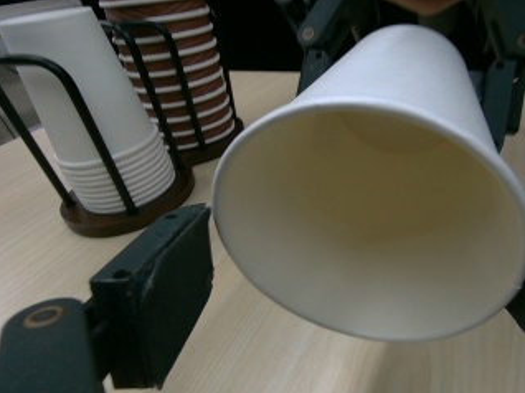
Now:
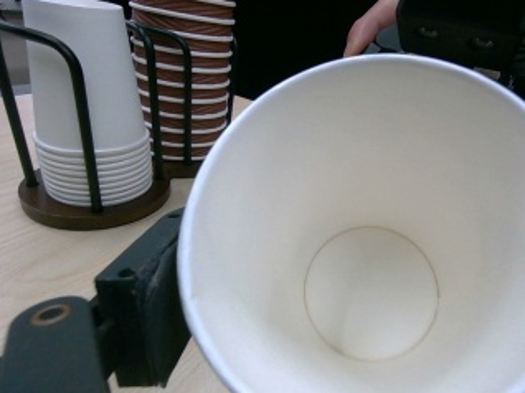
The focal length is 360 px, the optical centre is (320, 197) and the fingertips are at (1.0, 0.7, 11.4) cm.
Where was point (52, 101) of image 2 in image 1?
[58, 120]
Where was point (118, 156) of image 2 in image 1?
[134, 156]
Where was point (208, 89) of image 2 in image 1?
[201, 69]
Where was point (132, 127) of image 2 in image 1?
[139, 126]
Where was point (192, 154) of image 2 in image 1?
[205, 137]
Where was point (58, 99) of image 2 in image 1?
[63, 116]
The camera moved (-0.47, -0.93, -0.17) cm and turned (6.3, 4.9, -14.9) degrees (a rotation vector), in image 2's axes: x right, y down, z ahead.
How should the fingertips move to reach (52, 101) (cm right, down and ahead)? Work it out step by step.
In image 1: (58, 120)
Lens distortion: small
Without the rotation = (58, 120) rotated by (-6.3, -4.9, 14.9) degrees = (42, 86)
Parallax in y = 86 − 101 = -15 px
Pixels from centre = 86 − 197 = -111 px
Depth = (focal length × move down − pixels from centre × move ahead) / parallax = (360 × (-0.93) − (-111) × (-0.17)) / (-15) = (-334.8 − 18.87) / (-15) = -353.67 / (-15) = 23.6 cm
Right of the camera ≈ -17.8 cm
Down from the camera ≈ -6.3 cm
Offset = (right, down, depth) − fingertips = (-17.8, -6.3, 23.6) − (1.0, 0.7, 11.4) = (-18.8, -7.0, 12.2) cm
Between the fingers? no
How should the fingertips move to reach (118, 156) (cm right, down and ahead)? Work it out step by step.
In image 1: (134, 156)
Lens distortion: small
Without the rotation = (134, 156) rotated by (-6.3, -4.9, 14.9) degrees = (109, 142)
Parallax in y = 142 − 156 = -14 px
Pixels from centre = 142 − 197 = -55 px
Depth = (focal length × move down − pixels from centre × move ahead) / parallax = (360 × (-0.93) − (-55) × (-0.17)) / (-14) = (-334.8 − 9.35) / (-14) = -344.15 / (-14) = 24.6 cm
Right of the camera ≈ -14.0 cm
Down from the camera ≈ -2.8 cm
Offset = (right, down, depth) − fingertips = (-14.0, -2.8, 24.6) − (1.0, 0.7, 11.4) = (-15.0, -3.5, 13.2) cm
Between the fingers? no
